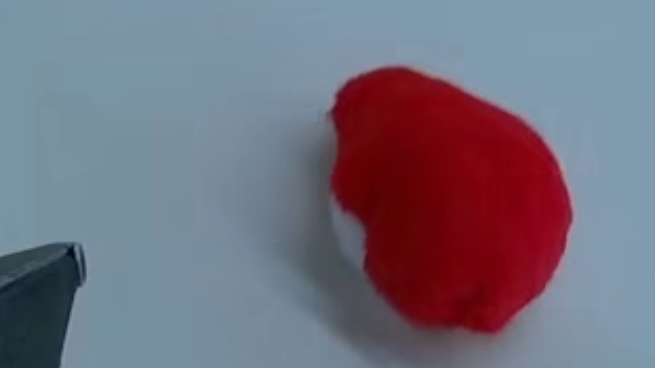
Operator: How far should the jaws open to grab the red toy, in cm? Reply in plain English.
Robot: About 5.1cm.
Operator: So how far away from us is the red toy in this picture, in cm? Reply in plain English.
Robot: That's 17.0cm.
